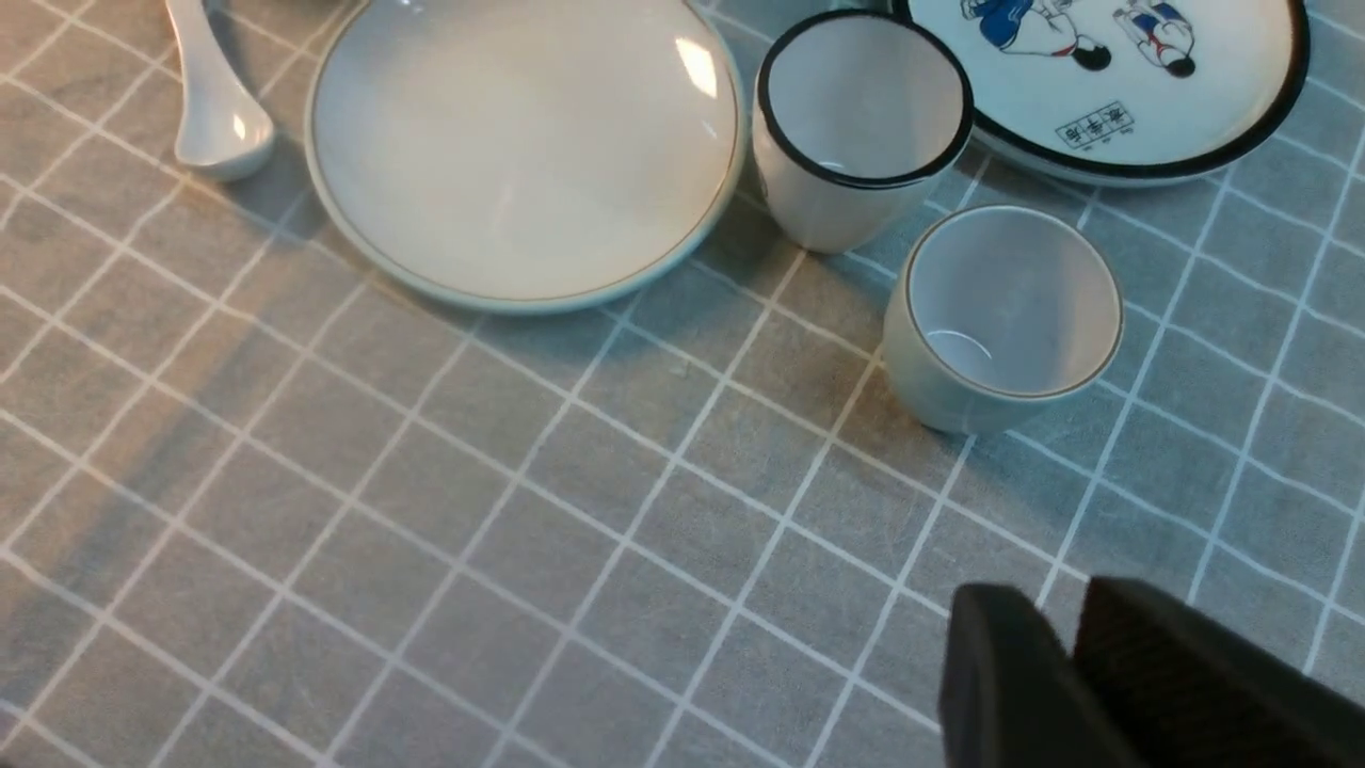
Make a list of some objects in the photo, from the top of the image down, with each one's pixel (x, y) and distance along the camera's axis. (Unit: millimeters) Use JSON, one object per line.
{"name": "white plate", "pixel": [1130, 93], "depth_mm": 437}
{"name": "white ceramic cup", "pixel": [857, 115], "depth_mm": 376}
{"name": "white ceramic spoon", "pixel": [224, 133], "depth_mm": 407}
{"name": "white plate", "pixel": [506, 156], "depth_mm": 407}
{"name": "white ceramic cup", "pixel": [998, 316], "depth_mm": 385}

